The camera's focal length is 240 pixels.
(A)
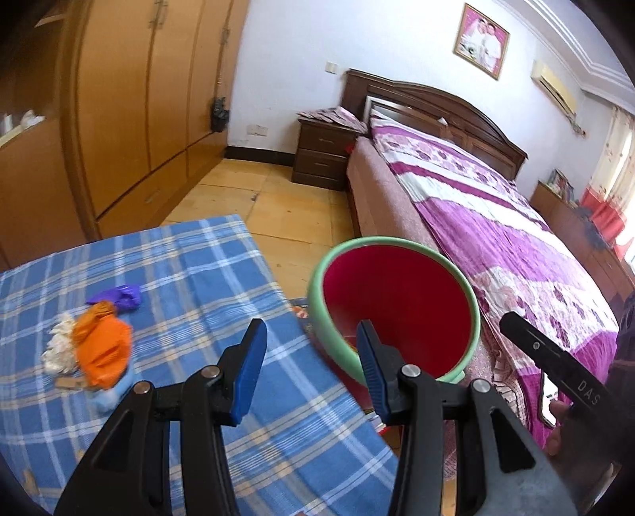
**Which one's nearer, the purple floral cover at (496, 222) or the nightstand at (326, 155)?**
purple floral cover

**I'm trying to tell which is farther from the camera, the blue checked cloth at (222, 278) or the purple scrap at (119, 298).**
blue checked cloth

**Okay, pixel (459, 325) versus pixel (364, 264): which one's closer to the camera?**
pixel (459, 325)

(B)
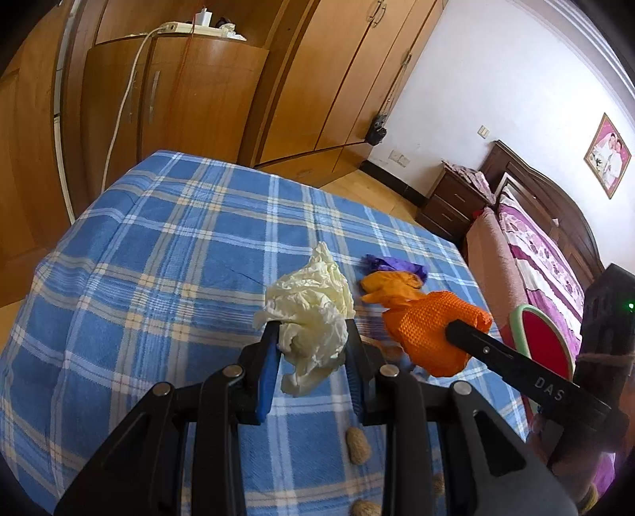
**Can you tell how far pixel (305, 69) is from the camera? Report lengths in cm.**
60.6

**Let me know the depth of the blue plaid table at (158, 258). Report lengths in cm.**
17.8

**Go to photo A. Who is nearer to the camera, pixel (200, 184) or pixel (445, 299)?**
pixel (445, 299)

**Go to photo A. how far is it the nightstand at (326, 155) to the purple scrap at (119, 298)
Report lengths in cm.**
171.8

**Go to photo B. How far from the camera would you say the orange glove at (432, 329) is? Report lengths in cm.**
17.3

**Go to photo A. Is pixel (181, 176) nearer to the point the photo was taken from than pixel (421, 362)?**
Nope.

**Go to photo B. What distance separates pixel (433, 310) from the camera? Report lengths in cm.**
17.8

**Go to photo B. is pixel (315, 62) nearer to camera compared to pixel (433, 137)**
Yep.

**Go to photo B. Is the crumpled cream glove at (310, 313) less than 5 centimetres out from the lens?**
Nope.

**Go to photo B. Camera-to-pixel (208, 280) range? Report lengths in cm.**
18.6

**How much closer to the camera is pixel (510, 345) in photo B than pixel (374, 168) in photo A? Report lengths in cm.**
91.0

